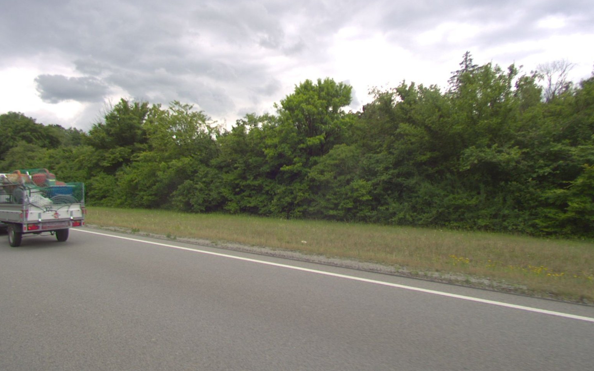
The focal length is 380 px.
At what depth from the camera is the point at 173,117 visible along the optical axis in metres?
31.5

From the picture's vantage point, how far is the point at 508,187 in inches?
663

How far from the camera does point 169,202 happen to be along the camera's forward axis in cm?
3189

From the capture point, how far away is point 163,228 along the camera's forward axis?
586 inches

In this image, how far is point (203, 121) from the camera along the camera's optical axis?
31490 mm

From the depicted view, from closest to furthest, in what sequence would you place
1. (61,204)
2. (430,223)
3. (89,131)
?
(61,204), (430,223), (89,131)

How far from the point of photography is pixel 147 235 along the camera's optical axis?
37.3ft

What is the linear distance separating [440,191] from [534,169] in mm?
3822

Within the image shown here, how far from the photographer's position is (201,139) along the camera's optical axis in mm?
30834

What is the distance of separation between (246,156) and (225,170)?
7.15 ft

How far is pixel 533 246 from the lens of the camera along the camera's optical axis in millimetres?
12510

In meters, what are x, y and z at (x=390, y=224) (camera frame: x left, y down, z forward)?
(-4.71, 1.91, 19.74)

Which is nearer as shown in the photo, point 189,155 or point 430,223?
point 430,223

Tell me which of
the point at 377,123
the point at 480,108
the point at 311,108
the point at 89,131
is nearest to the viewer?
the point at 480,108

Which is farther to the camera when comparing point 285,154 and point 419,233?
point 285,154

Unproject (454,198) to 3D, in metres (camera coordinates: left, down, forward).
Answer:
(-7.29, 0.60, 18.10)

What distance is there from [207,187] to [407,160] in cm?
1442

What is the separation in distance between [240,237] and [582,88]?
15999mm

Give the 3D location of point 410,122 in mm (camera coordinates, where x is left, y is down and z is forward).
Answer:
(-6579, -3565, 22658)

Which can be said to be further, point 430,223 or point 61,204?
point 430,223

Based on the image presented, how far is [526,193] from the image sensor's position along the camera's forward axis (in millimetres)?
16169

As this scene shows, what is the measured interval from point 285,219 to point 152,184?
13.5 metres

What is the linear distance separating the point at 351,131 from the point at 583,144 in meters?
12.2
